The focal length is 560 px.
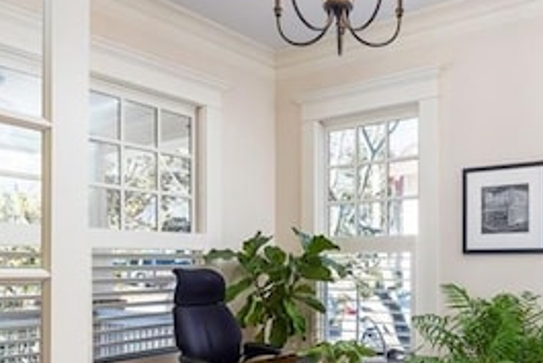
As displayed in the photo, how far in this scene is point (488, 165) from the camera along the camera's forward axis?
326 centimetres

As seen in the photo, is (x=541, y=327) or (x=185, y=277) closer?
(x=541, y=327)

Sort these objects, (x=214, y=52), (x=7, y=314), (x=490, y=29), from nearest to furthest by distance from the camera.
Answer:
(x=7, y=314)
(x=490, y=29)
(x=214, y=52)

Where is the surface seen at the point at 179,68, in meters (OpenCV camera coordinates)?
(-0.54, -0.67, 3.87)

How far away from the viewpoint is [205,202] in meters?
3.93

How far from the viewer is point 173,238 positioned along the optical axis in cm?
372

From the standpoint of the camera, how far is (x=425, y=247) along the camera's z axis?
3489 millimetres

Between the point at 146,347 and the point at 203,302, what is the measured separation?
45 centimetres

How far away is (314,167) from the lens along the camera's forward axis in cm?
417

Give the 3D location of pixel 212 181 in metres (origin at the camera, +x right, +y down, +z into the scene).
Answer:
(-0.37, 0.03, 3.96)

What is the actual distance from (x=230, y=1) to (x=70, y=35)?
7.88 feet

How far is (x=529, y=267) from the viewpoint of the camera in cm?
300

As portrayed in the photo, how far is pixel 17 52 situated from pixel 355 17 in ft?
8.97

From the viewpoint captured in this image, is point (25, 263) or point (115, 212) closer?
point (25, 263)

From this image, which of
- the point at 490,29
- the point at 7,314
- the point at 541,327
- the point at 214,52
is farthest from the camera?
the point at 214,52

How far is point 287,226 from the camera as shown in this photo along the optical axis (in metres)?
4.30

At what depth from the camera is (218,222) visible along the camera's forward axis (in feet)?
13.0

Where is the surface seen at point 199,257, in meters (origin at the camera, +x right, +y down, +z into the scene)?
(-0.45, 0.53, 3.87)

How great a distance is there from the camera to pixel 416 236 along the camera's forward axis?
357cm

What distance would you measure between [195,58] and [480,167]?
6.52 ft

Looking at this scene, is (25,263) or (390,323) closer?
(25,263)

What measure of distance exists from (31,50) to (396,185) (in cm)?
278

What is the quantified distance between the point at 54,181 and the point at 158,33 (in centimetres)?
264
